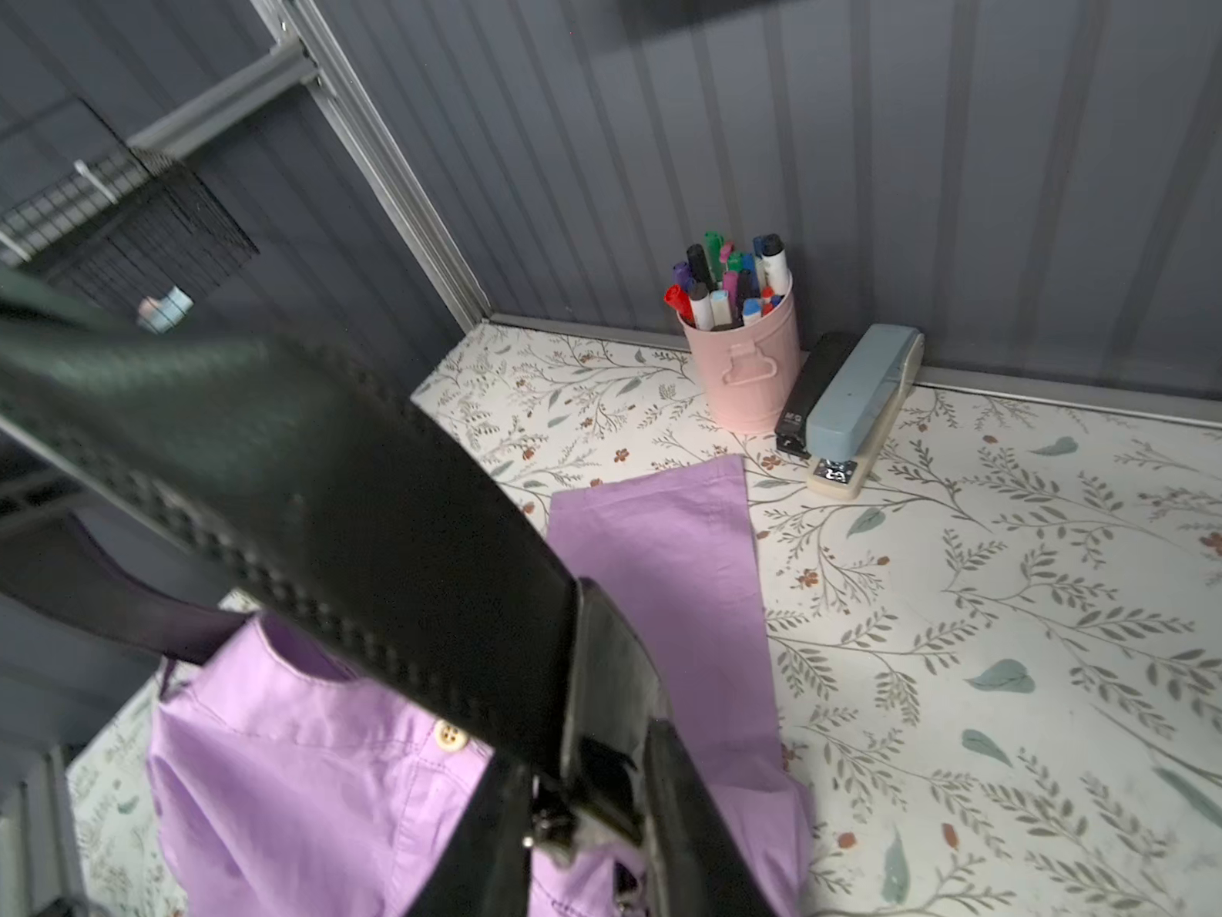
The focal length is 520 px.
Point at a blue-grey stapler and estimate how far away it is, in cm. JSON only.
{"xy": [847, 425], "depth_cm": 36.7}
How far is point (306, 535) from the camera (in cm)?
6.8
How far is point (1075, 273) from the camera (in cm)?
35.4
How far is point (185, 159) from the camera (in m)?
0.576
